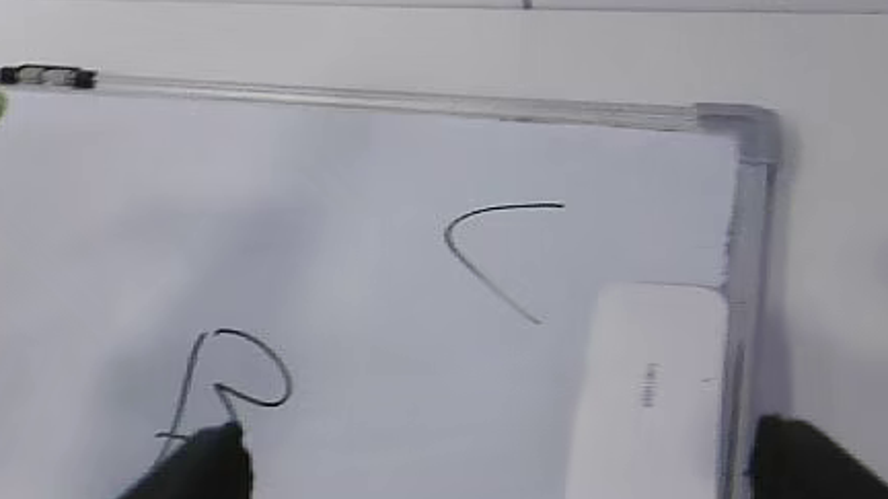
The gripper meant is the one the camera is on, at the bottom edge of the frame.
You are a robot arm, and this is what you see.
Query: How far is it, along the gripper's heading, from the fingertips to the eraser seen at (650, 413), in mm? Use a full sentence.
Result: Measured along the approach axis, the fingertips are short of the eraser seen at (650, 413) by 266mm.
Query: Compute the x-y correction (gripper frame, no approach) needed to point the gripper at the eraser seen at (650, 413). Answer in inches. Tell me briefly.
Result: Go 2.8in to the right and 6.3in down.
